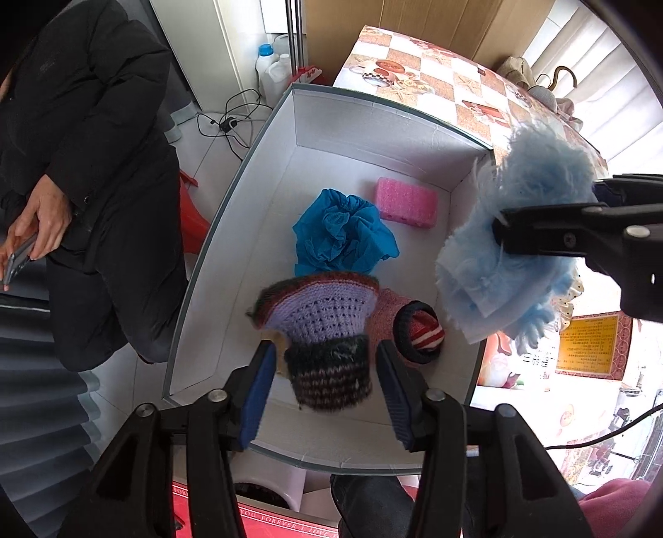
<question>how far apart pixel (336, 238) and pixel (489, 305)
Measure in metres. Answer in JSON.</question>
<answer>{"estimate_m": 0.142}</answer>
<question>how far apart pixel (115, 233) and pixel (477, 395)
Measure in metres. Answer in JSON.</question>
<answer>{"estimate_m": 0.545}</answer>
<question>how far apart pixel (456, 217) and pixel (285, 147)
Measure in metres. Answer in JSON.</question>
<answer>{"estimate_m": 0.199}</answer>
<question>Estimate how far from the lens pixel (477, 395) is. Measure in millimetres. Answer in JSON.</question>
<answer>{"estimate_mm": 230}</answer>
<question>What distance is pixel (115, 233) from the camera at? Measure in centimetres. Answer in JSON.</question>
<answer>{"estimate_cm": 29.3}</answer>
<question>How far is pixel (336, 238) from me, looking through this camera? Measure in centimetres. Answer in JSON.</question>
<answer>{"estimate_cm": 21.1}</answer>
